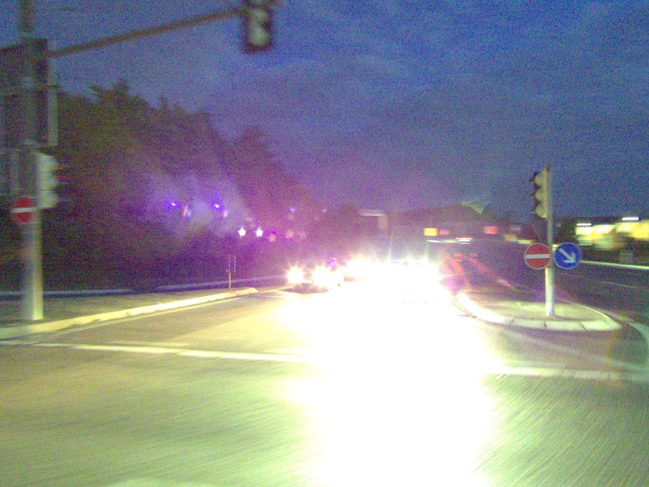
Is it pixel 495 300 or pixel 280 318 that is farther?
pixel 495 300

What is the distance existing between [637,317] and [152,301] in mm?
13017

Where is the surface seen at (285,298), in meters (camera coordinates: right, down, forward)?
(-1.41, 1.89, 14.38)

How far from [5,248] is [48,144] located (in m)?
17.0

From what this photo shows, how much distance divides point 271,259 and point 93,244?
1893cm

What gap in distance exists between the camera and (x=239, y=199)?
130 feet

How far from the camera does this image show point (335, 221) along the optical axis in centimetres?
7232

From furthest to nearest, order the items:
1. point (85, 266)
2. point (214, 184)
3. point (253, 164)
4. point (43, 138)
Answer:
1. point (253, 164)
2. point (214, 184)
3. point (85, 266)
4. point (43, 138)

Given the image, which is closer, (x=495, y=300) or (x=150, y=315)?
(x=150, y=315)

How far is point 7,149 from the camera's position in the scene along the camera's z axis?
8971 mm

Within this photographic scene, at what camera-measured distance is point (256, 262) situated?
37.7 meters

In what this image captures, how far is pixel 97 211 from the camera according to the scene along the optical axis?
24821 mm

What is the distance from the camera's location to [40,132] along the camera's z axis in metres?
8.86

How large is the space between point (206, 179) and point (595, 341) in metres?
31.3

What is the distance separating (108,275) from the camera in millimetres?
23706

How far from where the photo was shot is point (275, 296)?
15140mm

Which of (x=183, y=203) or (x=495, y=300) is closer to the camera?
(x=495, y=300)

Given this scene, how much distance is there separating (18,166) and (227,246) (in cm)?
2527

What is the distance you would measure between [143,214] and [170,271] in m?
4.63

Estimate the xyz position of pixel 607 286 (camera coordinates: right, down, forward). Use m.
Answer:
(12.28, 1.78, 18.16)

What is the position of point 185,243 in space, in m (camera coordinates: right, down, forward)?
(-10.34, -0.01, 29.74)

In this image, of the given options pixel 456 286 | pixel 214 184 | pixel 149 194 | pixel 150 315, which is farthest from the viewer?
pixel 214 184

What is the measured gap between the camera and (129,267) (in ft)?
83.1
